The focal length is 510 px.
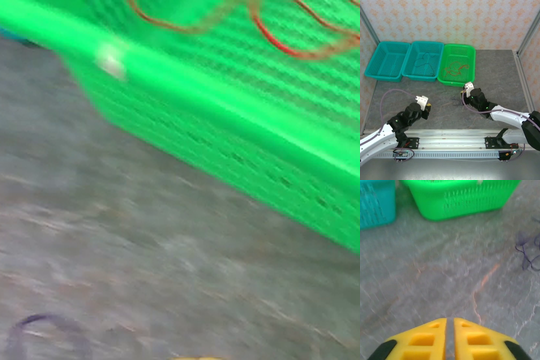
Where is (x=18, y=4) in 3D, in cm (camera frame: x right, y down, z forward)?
(-5.7, -6.2, 18.3)

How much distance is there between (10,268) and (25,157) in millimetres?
64

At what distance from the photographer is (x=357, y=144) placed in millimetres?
133

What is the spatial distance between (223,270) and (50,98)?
5.74 inches

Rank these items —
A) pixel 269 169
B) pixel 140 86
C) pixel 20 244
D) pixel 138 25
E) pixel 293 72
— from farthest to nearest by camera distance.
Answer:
pixel 138 25
pixel 293 72
pixel 20 244
pixel 269 169
pixel 140 86

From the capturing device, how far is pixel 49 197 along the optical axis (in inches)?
9.95

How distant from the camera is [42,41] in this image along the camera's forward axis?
0.177 meters

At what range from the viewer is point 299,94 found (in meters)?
0.269

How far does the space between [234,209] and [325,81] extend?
9.2 centimetres

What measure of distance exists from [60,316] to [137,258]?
1.60 inches

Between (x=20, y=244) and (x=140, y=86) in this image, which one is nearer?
(x=140, y=86)

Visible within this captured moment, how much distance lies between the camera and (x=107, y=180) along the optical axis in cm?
25.6

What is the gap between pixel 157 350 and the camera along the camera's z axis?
8.01 inches

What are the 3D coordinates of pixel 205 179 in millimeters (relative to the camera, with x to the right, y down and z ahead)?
(13, 0, 250)

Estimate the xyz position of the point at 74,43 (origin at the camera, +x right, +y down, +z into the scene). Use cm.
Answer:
(-3.4, -4.4, 16.8)

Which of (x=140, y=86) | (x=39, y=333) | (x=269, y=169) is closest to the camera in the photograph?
(x=140, y=86)

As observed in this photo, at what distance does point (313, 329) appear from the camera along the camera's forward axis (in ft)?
0.664

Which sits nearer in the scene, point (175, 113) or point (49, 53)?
point (175, 113)

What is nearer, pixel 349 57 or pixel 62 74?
pixel 349 57

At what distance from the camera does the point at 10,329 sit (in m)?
0.215

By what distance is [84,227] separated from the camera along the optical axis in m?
0.241

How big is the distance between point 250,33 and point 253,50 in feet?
0.050

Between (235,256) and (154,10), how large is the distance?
0.163 meters
